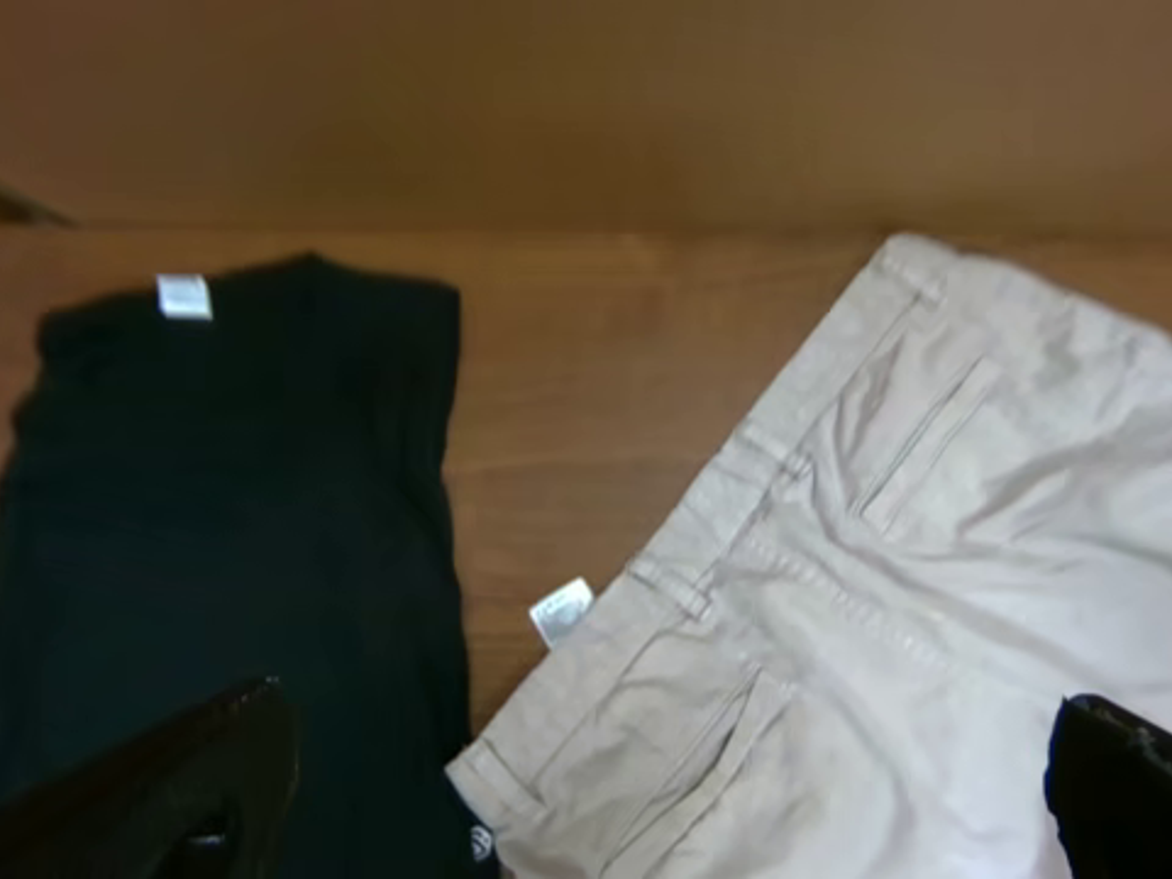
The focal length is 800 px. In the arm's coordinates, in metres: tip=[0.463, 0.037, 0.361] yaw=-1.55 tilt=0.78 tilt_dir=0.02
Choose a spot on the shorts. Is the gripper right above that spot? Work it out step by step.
Shorts: at (1007, 521)
Spot straight below the gripper: (667, 708)
Gap right in the picture ≈ 0.205 m
Gap up in the picture ≈ 0.110 m
Picture right, in the arm's axes = (cos(yaw), sin(yaw)) = (cos(-1.55), sin(-1.55)) = (0.021, -1.000)
Picture up, in the arm's axes = (-sin(yaw), cos(yaw)) = (1.000, 0.021)
Move = gap right × picture right + gap up × picture up = 0.205 × (0.021, -1.000) + 0.110 × (1.000, 0.021) = (0.114, -0.203) m
Goal = tip + move = (0.463, 0.037) + (0.114, -0.203) = (0.577, -0.166) m
Length of the move = √(0.114² + (-0.203)²) = 0.233 m
Lined up (within 0.02 m)? 0.233 ≥ 0.02, so no
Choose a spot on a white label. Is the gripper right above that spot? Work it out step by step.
White label: at (557, 611)
Spot straight below the gripper: (667, 708)
Gap right in the picture ≈ -0.065 m
Gap up in the picture ≈ 0.053 m
Picture right, in the arm's axes = (cos(yaw), sin(yaw)) = (cos(-1.55), sin(-1.55)) = (0.021, -1.000)
Picture up, in the arm's axes = (-sin(yaw), cos(yaw)) = (1.000, 0.021)
Move = gap right × picture right + gap up × picture up = -0.065 × (0.021, -1.000) + 0.053 × (1.000, 0.021) = (0.052, 0.066) m
Goal = tip + move = (0.463, 0.037) + (0.052, 0.066) = (0.515, 0.103) m
Length of the move = √(0.052² + 0.066²) = 0.084 m
Lined up (within 0.02 m)? 0.084 ≥ 0.02, so no
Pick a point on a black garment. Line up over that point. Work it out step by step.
Black garment: at (211, 553)
Spot straight below the gripper: (667, 708)
Gap right in the picture ≈ -0.263 m
Gap up in the picture ≈ 0.080 m
Picture right, in the arm's axes = (cos(yaw), sin(yaw)) = (cos(-1.55), sin(-1.55)) = (0.021, -1.000)
Picture up, in the arm's axes = (-sin(yaw), cos(yaw)) = (1.000, 0.021)
Move = gap right × picture right + gap up × picture up = -0.263 × (0.021, -1.000) + 0.080 × (1.000, 0.021) = (0.074, 0.265) m
Goal = tip + move = (0.463, 0.037) + (0.074, 0.265) = (0.537, 0.302) m
Length of the move = √(0.074² + 0.265²) = 0.275 m
Lined up already (within 0.02 m)? 0.275 ≥ 0.02, so no
